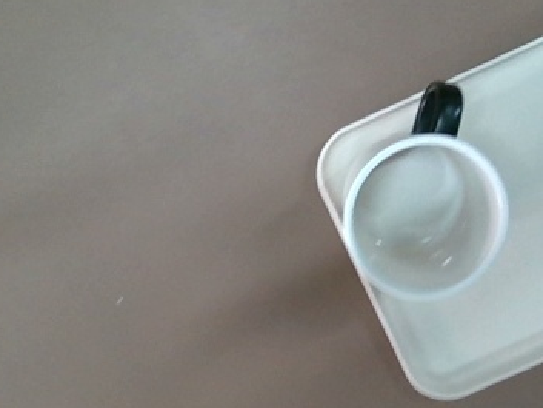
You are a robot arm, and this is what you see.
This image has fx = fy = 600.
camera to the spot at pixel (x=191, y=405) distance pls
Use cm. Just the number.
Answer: 45.6
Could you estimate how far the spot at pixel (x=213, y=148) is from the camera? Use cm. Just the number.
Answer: 42.3
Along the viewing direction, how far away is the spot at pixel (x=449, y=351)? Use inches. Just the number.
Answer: 17.2
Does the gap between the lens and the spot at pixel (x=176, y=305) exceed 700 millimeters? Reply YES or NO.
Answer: NO
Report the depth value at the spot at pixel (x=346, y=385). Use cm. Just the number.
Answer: 44.7
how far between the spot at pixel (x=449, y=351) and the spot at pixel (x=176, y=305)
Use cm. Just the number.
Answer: 20.8
